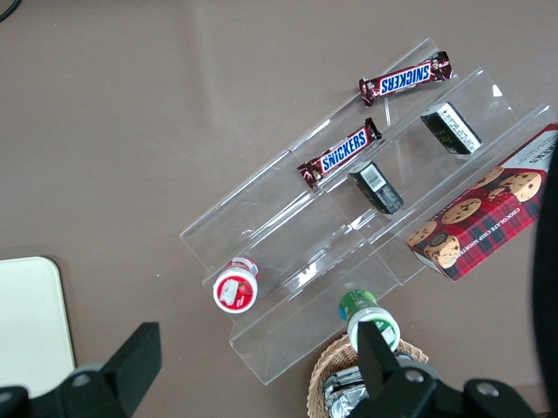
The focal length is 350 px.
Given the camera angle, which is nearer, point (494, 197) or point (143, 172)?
point (494, 197)

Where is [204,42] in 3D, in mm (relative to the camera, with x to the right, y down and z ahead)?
(-128, -264, 556)

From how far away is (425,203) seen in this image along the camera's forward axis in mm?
529

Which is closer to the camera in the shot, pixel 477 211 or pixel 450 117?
pixel 477 211

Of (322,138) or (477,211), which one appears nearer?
(477,211)

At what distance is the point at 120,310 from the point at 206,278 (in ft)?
0.54

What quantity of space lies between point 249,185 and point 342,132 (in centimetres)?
17.6

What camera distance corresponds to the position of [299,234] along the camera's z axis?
1.929 feet

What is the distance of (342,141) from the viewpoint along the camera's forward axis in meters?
0.51

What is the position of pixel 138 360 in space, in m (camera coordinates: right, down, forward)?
(-0.050, 0.052, 0.118)

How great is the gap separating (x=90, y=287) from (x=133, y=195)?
0.18 metres

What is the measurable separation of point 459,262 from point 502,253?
1.016 feet

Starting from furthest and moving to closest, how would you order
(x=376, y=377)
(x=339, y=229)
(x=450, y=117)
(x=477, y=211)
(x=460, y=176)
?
(x=339, y=229)
(x=460, y=176)
(x=450, y=117)
(x=477, y=211)
(x=376, y=377)

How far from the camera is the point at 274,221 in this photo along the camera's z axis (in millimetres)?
581

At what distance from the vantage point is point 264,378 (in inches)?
19.72

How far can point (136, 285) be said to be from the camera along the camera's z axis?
59.1 centimetres

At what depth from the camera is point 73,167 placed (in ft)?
1.87

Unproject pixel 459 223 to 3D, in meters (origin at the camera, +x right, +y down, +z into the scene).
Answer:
(0.187, 0.018, 0.369)

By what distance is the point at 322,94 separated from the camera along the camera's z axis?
569mm

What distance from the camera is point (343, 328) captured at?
542 mm

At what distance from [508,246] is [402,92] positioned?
1.040ft

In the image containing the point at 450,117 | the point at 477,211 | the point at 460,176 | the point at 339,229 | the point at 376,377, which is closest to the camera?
the point at 376,377

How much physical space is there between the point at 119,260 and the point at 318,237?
1.114 feet
